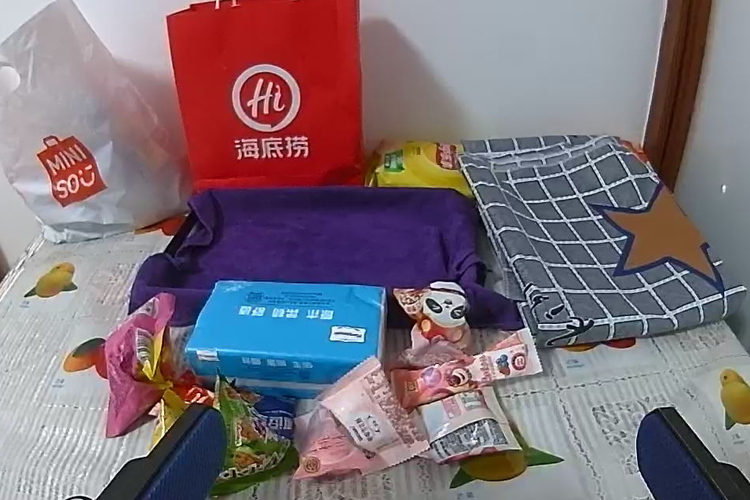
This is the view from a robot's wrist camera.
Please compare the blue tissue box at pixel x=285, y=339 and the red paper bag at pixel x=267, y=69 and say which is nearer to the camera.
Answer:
blue tissue box
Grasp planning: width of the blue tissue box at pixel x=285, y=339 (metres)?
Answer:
0.093
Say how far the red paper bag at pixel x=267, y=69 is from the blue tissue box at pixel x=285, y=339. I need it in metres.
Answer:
0.327
